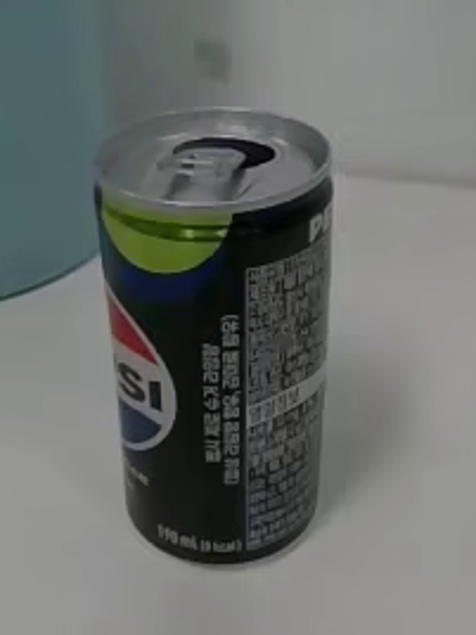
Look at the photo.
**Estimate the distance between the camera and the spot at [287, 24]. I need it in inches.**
16.2

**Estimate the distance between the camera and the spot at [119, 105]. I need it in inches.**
17.9

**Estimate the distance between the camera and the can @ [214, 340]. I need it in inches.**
7.8

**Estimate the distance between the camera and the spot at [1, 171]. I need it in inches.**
12.7

